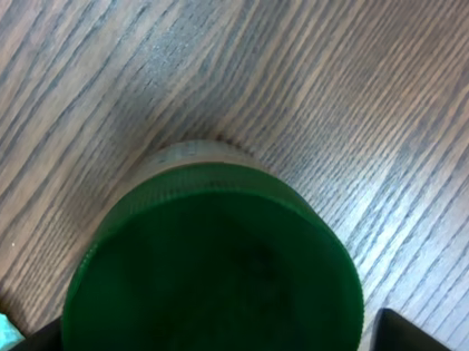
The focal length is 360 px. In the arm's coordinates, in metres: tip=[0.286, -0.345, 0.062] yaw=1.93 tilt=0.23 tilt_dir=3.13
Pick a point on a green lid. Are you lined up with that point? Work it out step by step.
Green lid: at (213, 312)
Going straight down, the gripper lands at: (221, 329)
Offset right in the picture ≈ -0.003 m
Offset up in the picture ≈ 0.015 m
Picture right, in the arm's axes = (cos(yaw), sin(yaw)) = (cos(1.93), sin(1.93)) = (-0.352, 0.936)
Picture up, in the arm's axes = (-sin(yaw), cos(yaw)) = (-0.936, -0.352)
Move = offset right × picture right + offset up × picture up = -0.003 × (-0.352, 0.936) + 0.015 × (-0.936, -0.352) = (-0.013, -0.008) m
New position = tip + move = (0.286, -0.345) + (-0.013, -0.008) = (0.273, -0.353) m
Distance to move = √((-0.013)² + (-0.008)²) = 0.015 m
Lined up (within 0.02 m)? 0.015 < 0.02, so yes
